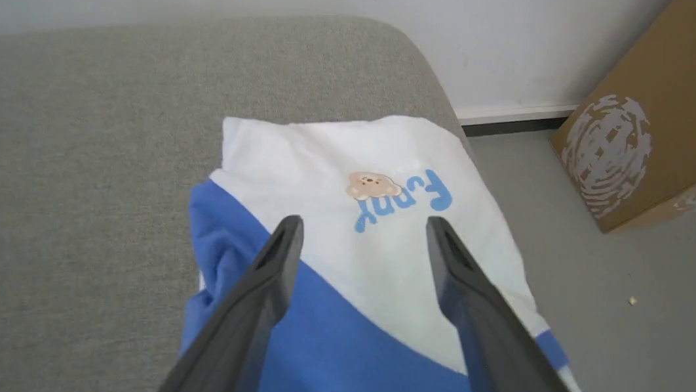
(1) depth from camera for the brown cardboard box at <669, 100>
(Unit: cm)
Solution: 45.6 cm
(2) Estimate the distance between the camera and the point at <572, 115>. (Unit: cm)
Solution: 64.8 cm
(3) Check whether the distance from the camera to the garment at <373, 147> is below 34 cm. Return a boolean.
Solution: True
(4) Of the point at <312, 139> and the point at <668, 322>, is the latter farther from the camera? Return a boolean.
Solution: True
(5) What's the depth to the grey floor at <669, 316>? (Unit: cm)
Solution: 53.0 cm
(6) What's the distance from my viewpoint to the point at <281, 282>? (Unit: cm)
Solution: 8.4 cm
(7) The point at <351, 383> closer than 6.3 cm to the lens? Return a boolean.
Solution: False
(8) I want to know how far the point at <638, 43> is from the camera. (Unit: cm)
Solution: 48.6 cm
